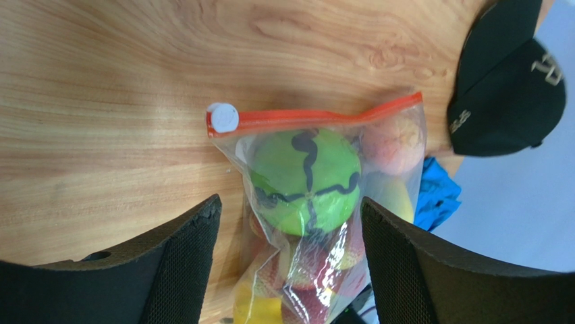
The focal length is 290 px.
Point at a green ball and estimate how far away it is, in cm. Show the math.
Pixel: (306, 165)
Opposite edges: (302, 130), (310, 233)
Apparent size = √((310 - 302)² + (233 - 130)²) = 103 px
Physical size ≈ 6.6 cm
Depth = focal length · physical size / apparent size = 290 · 6.6 / 103 = 18.6 cm
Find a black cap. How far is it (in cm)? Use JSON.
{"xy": [505, 108], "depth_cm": 37.8}
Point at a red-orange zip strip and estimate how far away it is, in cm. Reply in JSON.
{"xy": [266, 121], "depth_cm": 17.1}
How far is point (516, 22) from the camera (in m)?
0.348
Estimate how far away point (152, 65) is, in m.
0.157
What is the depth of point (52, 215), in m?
0.162
